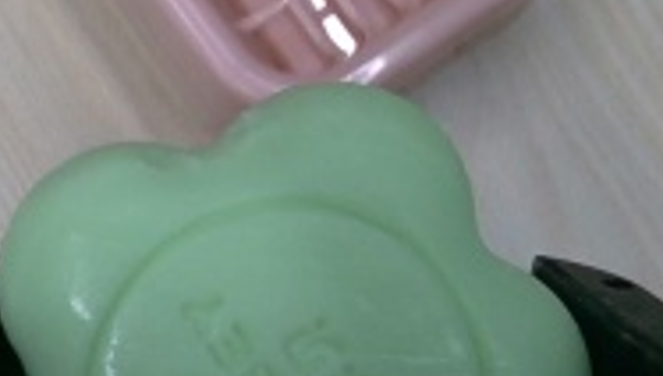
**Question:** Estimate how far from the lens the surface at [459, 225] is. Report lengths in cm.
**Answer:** 8.1 cm

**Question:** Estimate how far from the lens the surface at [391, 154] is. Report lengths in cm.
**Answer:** 8.0 cm

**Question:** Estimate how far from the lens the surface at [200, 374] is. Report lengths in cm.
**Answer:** 6.8 cm

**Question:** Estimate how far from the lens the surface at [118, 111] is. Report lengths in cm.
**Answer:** 16.5 cm

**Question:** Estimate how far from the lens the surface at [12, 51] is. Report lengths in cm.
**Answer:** 16.2 cm

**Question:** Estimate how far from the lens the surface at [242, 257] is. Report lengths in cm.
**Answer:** 7.1 cm

